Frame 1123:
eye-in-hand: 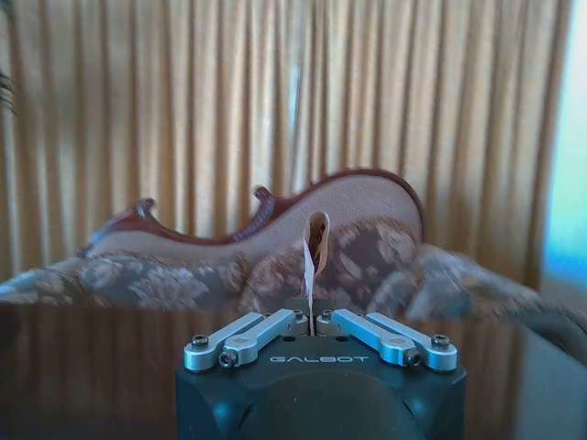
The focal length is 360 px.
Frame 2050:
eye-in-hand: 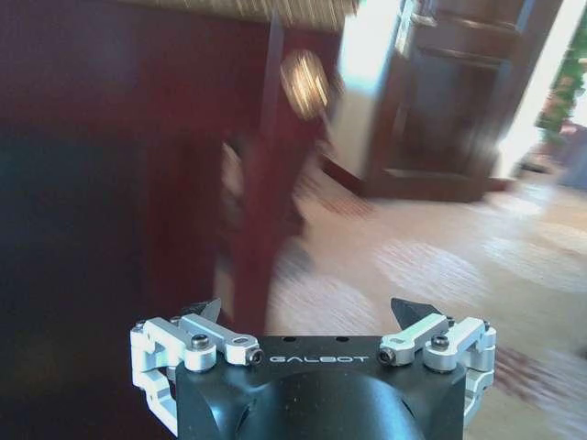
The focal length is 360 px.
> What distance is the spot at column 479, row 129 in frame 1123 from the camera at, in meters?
~2.25 meters
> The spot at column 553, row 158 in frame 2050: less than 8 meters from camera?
Yes
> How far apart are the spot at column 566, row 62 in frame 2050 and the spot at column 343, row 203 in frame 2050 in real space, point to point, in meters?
~1.94 meters
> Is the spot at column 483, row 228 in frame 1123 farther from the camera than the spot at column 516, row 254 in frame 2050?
Yes
